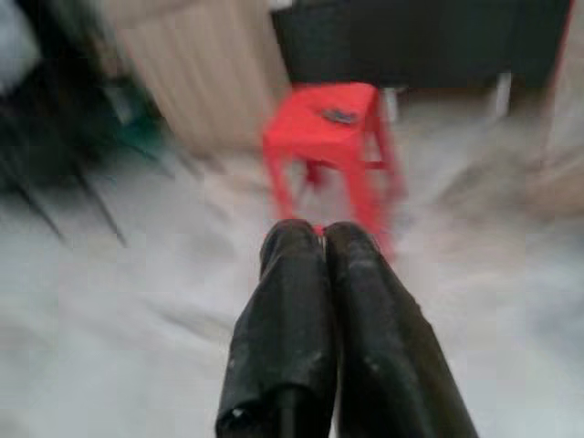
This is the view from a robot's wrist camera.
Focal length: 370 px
> How much distance separates the camera from the point at 531,332?
33.2 in.
> I want to know how far the point at 383,151 is from the camera.
42.7 in.
> Please report the distance between the lens and the point at 362,209.
37.7 in.
> Quick one: depth of the point at 324,287?
2.6 in.
